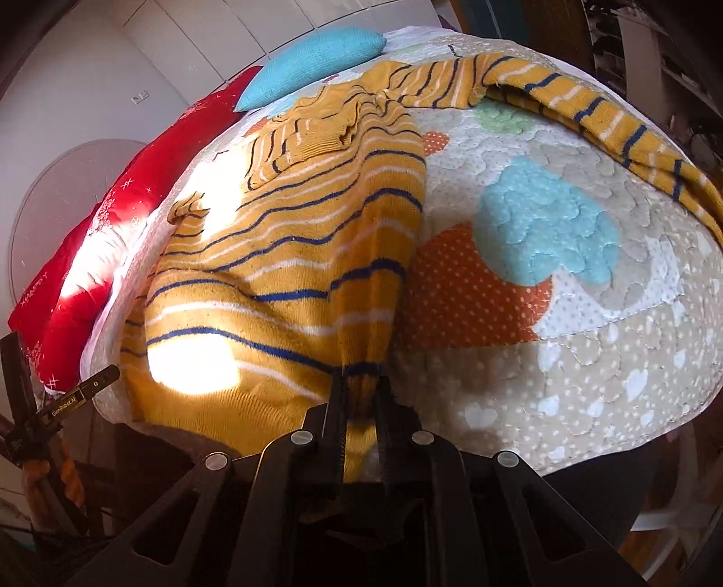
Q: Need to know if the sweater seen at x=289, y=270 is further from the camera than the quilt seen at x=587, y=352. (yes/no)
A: yes
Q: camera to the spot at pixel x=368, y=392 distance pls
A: It's roughly 11.3 cm from the lens.
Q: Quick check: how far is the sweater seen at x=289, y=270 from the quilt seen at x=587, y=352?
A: 17.1 cm
